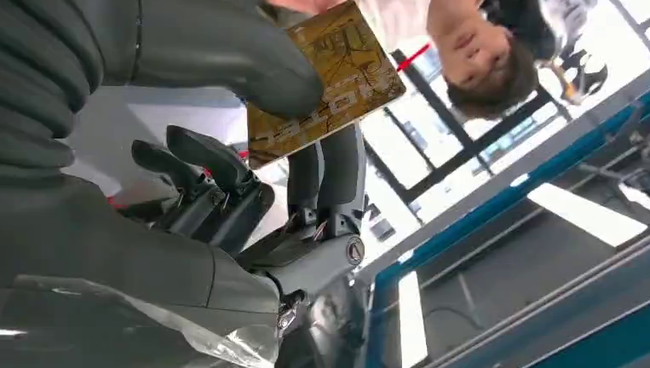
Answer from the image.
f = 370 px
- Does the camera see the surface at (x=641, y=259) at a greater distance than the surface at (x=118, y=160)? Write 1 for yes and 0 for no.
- 1
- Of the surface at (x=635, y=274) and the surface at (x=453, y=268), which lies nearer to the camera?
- the surface at (x=635, y=274)
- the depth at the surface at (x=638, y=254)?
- 1.75 m.
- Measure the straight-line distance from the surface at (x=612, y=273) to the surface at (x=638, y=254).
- roughly 0.15 m
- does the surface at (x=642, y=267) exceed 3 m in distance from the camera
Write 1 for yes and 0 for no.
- 0
